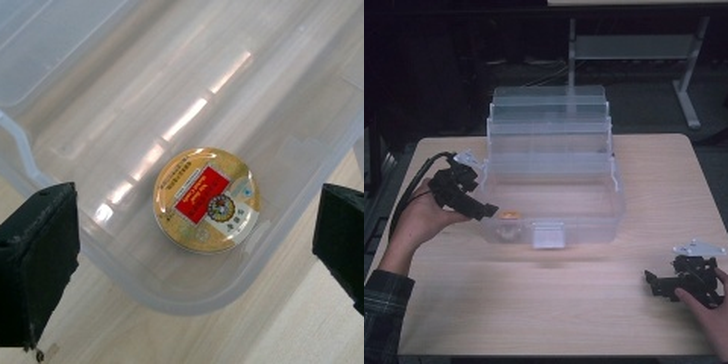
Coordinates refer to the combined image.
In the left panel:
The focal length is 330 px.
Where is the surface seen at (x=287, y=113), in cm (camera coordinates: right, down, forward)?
(8.2, -5.4, 26.2)

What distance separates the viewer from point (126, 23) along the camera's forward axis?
0.289m

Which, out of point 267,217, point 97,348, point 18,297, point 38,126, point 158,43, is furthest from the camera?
point 158,43

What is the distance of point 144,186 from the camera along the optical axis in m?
0.246

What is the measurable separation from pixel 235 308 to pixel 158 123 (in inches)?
5.78

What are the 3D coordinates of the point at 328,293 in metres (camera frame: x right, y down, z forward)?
(0.097, 0.074, 0.222)

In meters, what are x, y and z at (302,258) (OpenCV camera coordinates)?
(0.082, 0.053, 0.229)

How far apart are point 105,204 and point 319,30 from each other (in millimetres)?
231

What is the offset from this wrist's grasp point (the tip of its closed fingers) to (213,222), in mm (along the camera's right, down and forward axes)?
(15, 18, 98)

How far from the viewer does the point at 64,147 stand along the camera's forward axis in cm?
25.5

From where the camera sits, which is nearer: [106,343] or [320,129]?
[106,343]

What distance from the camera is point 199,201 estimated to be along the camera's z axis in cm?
21.5

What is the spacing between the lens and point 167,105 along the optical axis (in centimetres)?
26.5

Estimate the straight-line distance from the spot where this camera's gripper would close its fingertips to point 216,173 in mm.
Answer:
109

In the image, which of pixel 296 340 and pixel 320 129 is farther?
pixel 320 129

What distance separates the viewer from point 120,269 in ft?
0.747

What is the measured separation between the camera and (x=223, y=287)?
224 mm

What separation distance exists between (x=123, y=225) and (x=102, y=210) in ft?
0.065

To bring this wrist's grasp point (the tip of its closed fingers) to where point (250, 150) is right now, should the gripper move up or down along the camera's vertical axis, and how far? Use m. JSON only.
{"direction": "up", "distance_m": 0.031}

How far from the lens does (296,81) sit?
271mm

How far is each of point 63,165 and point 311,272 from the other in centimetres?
19.6

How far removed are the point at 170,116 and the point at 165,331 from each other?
158 mm

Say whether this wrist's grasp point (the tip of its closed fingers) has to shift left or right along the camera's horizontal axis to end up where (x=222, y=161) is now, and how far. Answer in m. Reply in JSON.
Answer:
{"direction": "right", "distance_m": 0.022}

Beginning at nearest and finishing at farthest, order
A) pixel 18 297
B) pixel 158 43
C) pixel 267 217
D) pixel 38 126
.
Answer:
pixel 18 297
pixel 267 217
pixel 38 126
pixel 158 43

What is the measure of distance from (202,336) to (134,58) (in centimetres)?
22.2

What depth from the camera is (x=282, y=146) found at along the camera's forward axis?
254 mm

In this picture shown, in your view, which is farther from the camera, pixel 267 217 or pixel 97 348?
pixel 267 217
